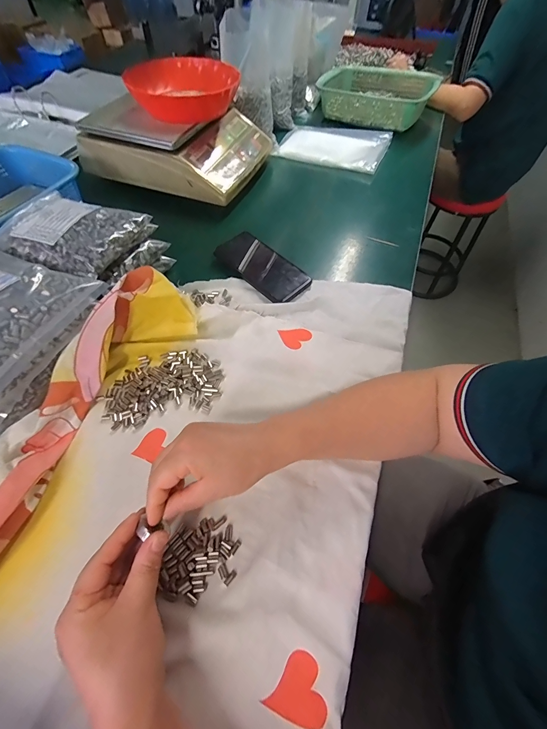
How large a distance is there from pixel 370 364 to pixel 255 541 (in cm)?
25.0

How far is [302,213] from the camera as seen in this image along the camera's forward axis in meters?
0.701

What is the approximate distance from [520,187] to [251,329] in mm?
1348

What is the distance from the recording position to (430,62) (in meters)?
1.162

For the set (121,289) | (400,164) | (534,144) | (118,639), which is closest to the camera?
(118,639)

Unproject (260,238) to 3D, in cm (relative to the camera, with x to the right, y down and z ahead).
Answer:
(-3.1, -29.8, 73.2)

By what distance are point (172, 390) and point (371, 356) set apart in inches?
10.37

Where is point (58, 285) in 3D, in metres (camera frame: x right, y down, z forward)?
(-0.244, -0.089, 0.351)

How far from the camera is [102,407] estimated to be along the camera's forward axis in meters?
0.373

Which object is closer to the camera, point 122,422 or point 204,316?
point 122,422

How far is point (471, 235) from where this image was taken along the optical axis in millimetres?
1456

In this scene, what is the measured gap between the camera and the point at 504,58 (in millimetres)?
871

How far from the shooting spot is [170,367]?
1.318 feet

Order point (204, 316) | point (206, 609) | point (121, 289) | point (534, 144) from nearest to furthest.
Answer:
point (206, 609) → point (121, 289) → point (204, 316) → point (534, 144)

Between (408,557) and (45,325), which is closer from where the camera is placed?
(45,325)

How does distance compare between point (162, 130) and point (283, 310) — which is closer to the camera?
point (283, 310)

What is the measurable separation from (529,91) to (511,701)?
1326mm

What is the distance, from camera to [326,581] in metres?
0.281

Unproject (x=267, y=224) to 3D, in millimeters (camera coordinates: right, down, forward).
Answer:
(-13, -326, 720)

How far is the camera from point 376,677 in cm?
34.7

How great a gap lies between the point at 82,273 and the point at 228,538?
1.147ft

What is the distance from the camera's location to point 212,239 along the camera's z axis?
73.1 cm

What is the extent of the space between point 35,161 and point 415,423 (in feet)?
2.620
